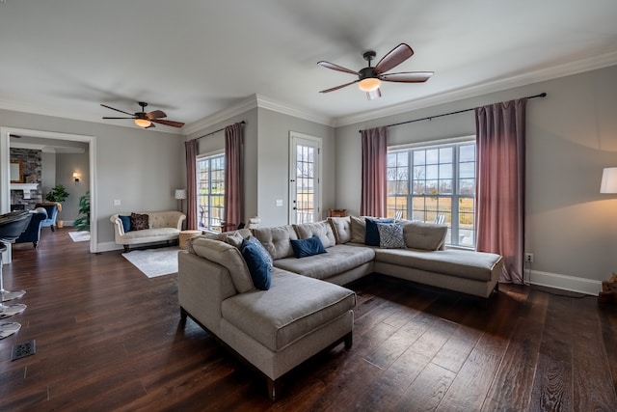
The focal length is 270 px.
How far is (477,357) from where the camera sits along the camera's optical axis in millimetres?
2209

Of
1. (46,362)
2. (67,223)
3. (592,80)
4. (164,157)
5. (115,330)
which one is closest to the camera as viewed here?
(46,362)

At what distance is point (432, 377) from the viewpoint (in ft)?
6.46

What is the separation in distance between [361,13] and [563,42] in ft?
8.01

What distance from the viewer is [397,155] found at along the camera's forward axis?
5387 mm

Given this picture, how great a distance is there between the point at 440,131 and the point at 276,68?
2972 millimetres

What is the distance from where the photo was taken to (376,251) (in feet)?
13.2

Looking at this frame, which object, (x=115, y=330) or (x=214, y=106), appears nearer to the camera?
(x=115, y=330)

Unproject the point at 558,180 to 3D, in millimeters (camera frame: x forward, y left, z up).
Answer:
(3723, -3391, 340)

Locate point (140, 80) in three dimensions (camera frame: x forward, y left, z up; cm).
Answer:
(412, 252, 188)

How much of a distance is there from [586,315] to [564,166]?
6.25ft

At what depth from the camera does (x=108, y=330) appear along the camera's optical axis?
8.55 ft

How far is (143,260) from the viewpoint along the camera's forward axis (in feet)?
17.4

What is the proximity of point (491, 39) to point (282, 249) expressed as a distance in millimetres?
3376

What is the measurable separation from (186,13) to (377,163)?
3964mm

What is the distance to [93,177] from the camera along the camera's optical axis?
6.02m

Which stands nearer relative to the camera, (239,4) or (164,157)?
(239,4)

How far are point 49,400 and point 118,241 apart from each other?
4.86m

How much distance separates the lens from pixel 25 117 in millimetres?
5281

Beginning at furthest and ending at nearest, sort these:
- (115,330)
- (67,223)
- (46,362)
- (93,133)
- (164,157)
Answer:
(67,223) > (164,157) > (93,133) > (115,330) > (46,362)

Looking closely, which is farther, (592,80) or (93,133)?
(93,133)

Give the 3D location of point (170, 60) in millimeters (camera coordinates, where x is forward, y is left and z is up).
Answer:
(3504, 1765, 1857)

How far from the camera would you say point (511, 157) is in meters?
3.96
